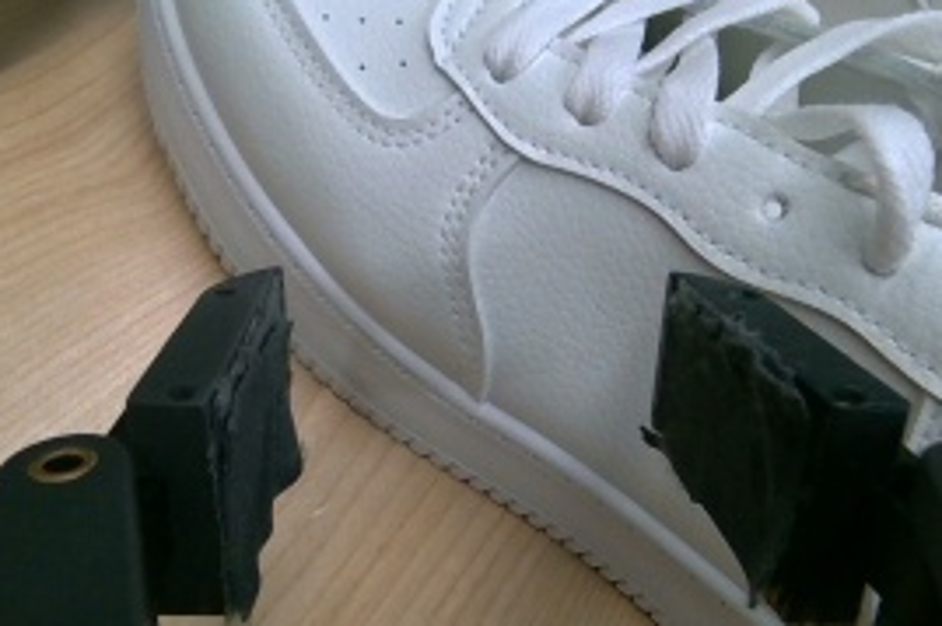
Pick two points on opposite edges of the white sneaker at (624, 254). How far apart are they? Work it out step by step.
True size ≈ 10.9 cm
Endpoints: (459, 473), (810, 11)
Apparent size = √((810 − 459)² + (473 − 11)²) = 580 px
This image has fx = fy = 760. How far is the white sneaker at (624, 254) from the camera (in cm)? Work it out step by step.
Distance = focal length × true size / apparent size = 760 × 10.9 / 580 = 14.3 cm
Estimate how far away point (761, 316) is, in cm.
8.6
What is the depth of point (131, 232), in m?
0.17
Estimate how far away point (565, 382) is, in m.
0.14
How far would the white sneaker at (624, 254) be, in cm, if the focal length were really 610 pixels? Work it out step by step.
Distance = focal length × true size / apparent size = 610 × 10.9 / 580 = 11.5 cm
